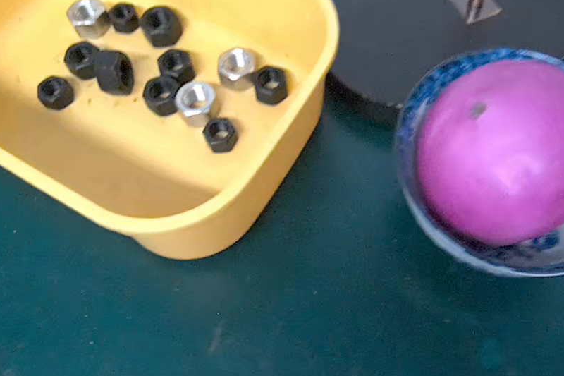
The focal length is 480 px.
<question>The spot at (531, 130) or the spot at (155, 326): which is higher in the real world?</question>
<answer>The spot at (531, 130).</answer>
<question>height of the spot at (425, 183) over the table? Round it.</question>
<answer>5 centimeters.</answer>
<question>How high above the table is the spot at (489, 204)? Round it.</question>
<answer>6 centimeters.</answer>
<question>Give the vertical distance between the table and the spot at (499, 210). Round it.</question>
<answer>6 centimeters.</answer>
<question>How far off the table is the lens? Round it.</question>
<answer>25 centimeters.</answer>
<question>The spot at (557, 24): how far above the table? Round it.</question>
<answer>2 centimeters.</answer>
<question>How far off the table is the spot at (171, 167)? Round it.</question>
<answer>0 centimeters.</answer>
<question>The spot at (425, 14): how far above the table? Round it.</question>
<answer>2 centimeters.</answer>
